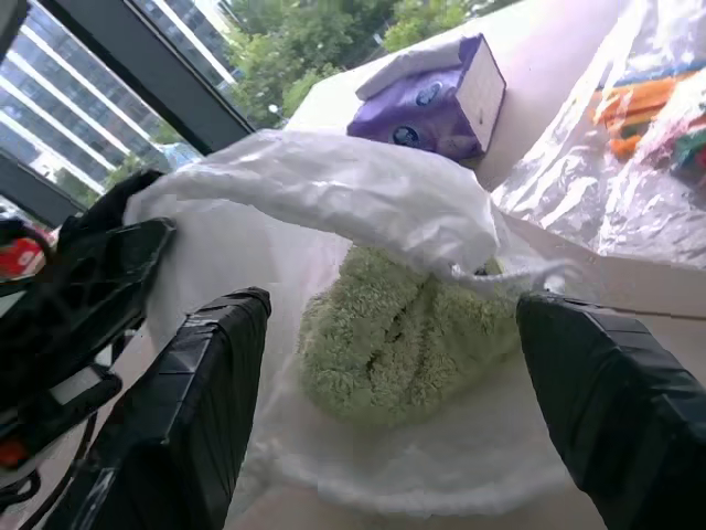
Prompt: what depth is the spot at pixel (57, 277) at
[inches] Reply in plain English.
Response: Depth: 5.0 in.

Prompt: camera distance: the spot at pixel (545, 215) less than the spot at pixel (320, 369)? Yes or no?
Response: No

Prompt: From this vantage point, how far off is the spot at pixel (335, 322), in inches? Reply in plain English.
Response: Approximately 7.9 in.

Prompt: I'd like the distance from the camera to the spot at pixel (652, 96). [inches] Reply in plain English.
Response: Estimated at 8.7 in.

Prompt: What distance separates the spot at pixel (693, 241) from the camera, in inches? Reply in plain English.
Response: Roughly 7.5 in from the viewpoint.

